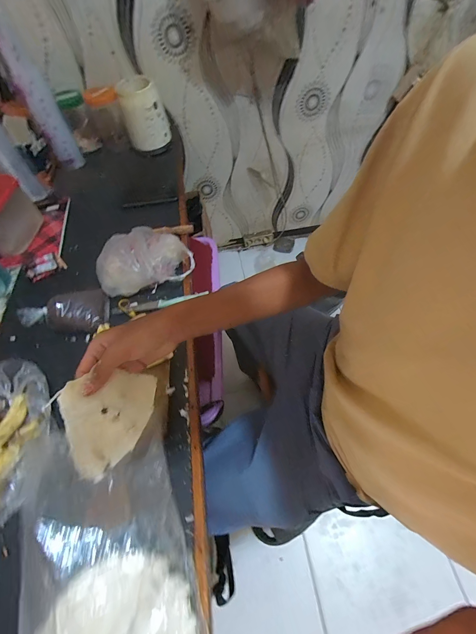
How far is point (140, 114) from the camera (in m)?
0.820
